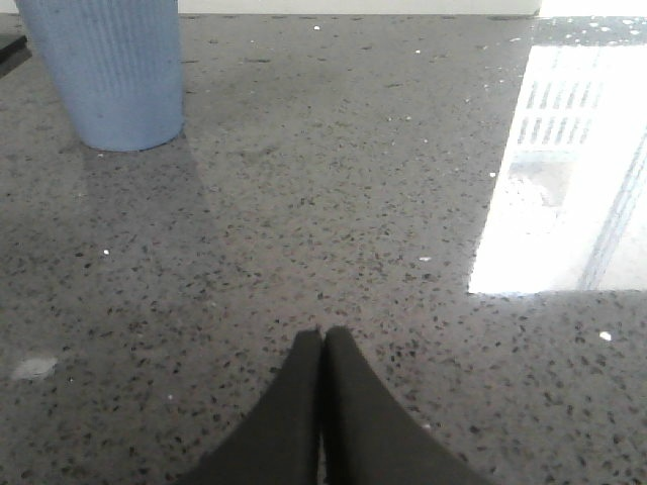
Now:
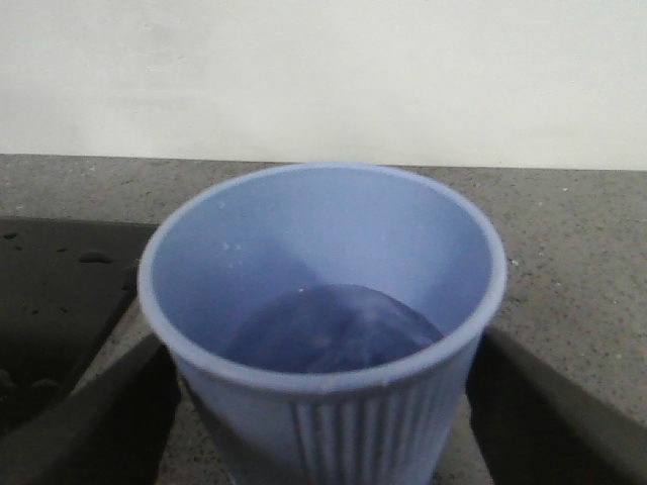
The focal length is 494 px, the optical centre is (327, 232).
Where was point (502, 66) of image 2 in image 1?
out of view
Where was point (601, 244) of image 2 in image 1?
[334, 39]
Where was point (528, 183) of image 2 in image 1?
[303, 15]
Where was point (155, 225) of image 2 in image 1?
[9, 35]
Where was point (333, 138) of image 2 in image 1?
out of view
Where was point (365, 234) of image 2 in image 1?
out of view
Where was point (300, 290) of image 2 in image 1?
out of view
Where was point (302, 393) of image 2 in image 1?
moved
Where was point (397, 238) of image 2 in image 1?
out of view
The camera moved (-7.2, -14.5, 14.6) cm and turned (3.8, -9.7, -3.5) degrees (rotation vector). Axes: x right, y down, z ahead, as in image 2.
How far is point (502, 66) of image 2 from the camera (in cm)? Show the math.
Same point in image 1: out of view, so can't triangulate
Depth ≈ 33.1 cm
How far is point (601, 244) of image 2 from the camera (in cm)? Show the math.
Same point in image 1: (334, 39)
Lens distortion: small
Without the rotation = (334, 39) rotated by (-3.8, 9.7, 3.5) degrees = (428, 76)
Shift in x = 428 − 601 = -173 px
Pixels from centre = 428 − 327 = 101 px
Depth = (focal length × move right − pixels from centre × move ahead) ÷ shift = (494 × (-7.2) − 101 × 14.6) ÷ (-173) = (-3556.8 − 1474.6) ÷ (-173) = -5031.4 ÷ (-173) = 29.1 cm
